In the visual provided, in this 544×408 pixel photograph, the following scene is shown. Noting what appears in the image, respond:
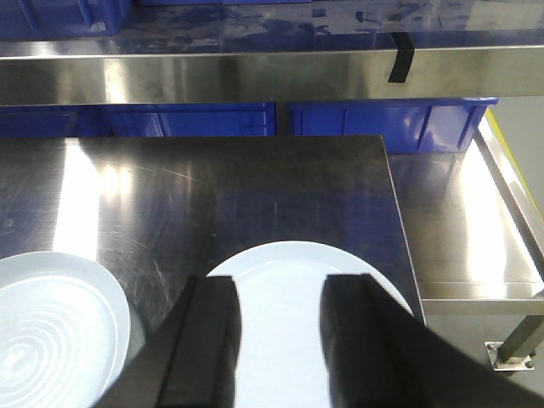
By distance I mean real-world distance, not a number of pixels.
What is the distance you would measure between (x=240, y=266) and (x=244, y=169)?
136 mm

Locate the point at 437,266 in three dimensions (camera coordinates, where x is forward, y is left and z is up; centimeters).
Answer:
(84.1, -32.7, -15.2)

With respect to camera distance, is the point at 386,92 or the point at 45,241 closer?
the point at 45,241

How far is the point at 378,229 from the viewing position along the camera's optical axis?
39.1 centimetres

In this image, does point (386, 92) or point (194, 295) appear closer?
point (194, 295)

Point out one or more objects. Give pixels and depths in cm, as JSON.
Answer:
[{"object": "edge plate", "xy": [289, 272], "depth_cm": 36.1}]

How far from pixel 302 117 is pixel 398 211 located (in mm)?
565

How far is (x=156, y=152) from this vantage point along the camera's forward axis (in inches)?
19.08

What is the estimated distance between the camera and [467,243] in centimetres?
87.8

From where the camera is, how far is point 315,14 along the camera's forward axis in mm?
513

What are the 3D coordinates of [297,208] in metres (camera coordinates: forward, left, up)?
(0.415, -0.025, -0.018)

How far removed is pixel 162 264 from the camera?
0.375 m

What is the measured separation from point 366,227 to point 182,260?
0.172 meters

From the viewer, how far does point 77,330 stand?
1.095ft

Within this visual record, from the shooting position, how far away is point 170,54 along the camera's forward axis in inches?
16.93

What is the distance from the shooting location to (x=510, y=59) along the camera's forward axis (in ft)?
1.378

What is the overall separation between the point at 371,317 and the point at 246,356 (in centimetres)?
24.1

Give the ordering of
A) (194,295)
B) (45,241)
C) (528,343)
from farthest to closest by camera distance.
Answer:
(528,343) → (45,241) → (194,295)
